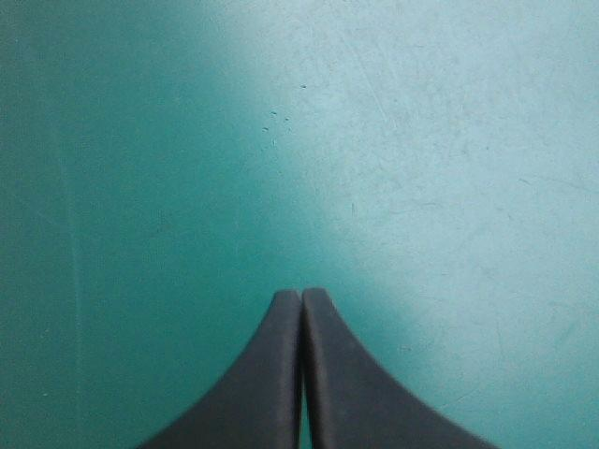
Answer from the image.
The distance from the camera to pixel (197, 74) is 34 centimeters.
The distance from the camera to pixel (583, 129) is 30 centimeters.
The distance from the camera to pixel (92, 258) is 33 centimeters.
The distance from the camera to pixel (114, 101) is 35 centimeters.
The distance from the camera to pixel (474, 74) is 31 centimeters.
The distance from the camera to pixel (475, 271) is 29 centimeters.
